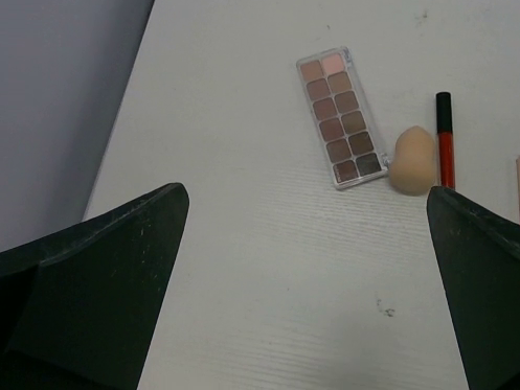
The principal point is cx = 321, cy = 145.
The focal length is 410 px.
- Compute the position of the long eyeshadow palette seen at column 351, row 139 relative to the camera in cm. Axis convention: x right, y down, z forward.
= 2.6, -0.6, 36.5
